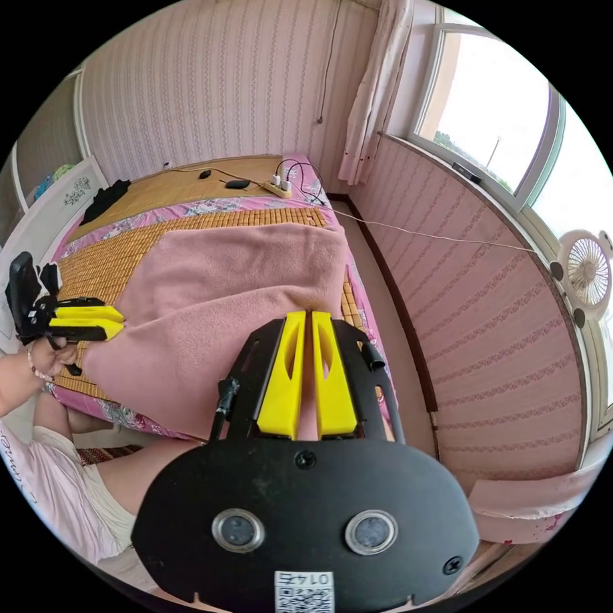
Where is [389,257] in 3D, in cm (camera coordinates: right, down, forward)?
(60.7, -36.1, 127.6)

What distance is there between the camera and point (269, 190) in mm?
913

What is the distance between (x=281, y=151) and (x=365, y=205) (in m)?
0.93

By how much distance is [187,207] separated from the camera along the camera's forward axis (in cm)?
79.7

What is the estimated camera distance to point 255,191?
90.7cm

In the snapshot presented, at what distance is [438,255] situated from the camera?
2.729 feet

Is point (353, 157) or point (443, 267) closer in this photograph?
point (443, 267)

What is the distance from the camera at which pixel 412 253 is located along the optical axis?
1036 mm

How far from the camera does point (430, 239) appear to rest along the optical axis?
34.41 inches

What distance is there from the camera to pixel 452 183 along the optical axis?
635 millimetres

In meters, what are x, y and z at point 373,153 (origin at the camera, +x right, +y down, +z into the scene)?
(0.562, -1.299, 1.226)

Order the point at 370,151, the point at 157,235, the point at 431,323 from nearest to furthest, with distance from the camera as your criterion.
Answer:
the point at 157,235 → the point at 431,323 → the point at 370,151

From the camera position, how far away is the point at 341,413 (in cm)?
6.1

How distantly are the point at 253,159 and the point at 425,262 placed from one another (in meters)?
1.52

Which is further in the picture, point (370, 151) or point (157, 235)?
point (370, 151)

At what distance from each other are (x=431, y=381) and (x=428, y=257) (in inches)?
28.04

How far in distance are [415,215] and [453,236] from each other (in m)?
0.32
